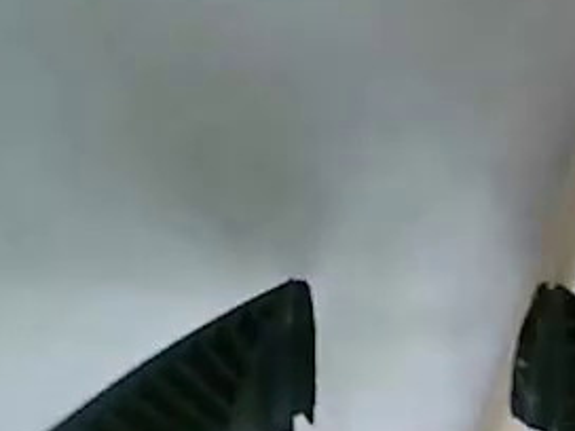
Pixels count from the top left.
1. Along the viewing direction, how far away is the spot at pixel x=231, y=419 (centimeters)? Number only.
10.6
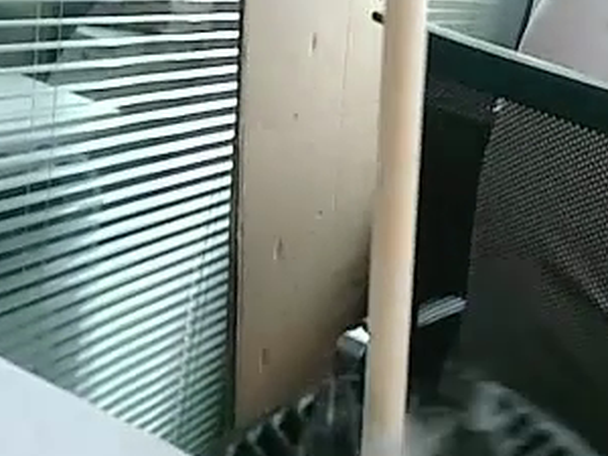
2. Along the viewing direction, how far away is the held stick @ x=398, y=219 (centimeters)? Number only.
12.7
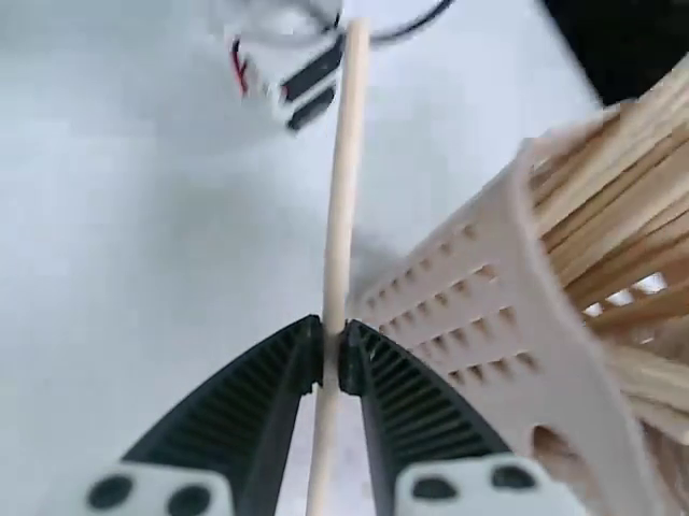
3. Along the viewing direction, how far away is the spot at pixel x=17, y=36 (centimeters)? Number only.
27.4
